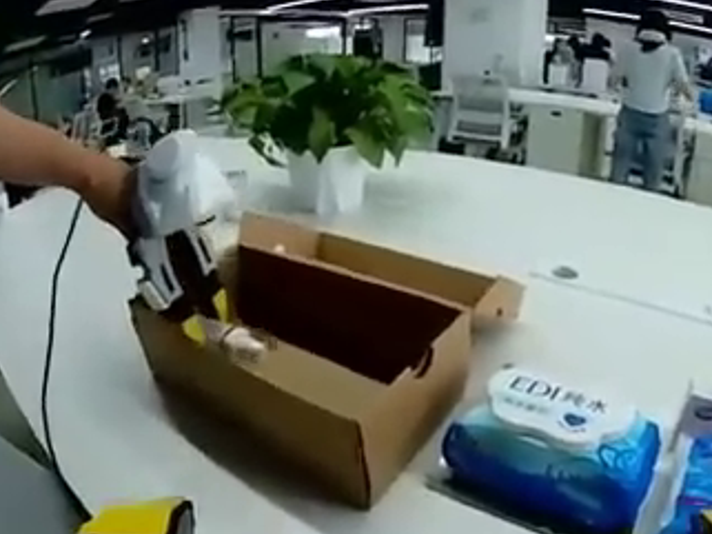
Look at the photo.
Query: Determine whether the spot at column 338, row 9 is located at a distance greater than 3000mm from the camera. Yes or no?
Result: yes
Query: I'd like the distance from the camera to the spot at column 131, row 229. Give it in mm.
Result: 355mm
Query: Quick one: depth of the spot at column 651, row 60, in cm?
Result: 210.1cm
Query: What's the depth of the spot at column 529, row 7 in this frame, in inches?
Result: 183.0in
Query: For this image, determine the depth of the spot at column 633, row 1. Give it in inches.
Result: 182.2in
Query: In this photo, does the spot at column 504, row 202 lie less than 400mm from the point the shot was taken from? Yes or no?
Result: no
